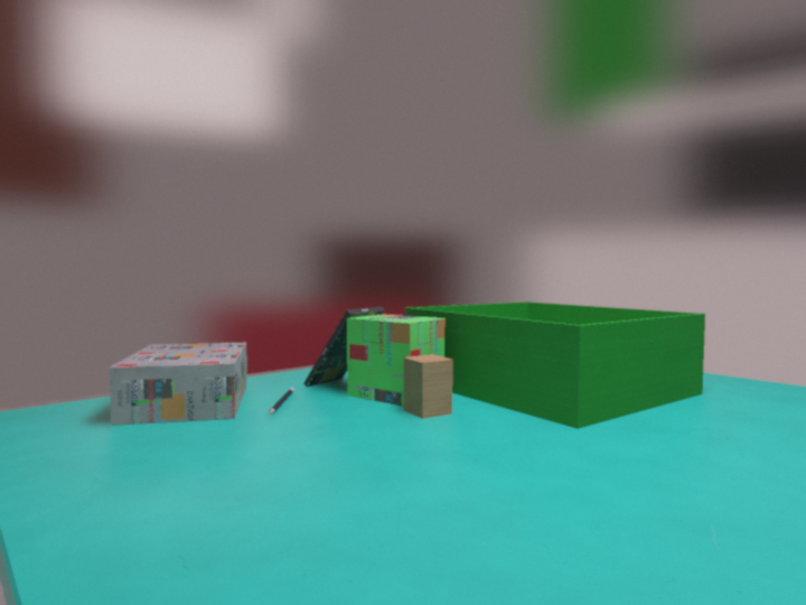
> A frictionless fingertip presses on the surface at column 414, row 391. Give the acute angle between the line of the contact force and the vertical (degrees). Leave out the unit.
90
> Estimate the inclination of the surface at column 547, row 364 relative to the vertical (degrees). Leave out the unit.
0
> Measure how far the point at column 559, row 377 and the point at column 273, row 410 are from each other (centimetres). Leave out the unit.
31.2
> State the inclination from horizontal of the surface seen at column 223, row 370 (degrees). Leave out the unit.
89
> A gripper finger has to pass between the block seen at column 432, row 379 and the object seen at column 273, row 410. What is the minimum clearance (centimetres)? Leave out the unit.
14.3
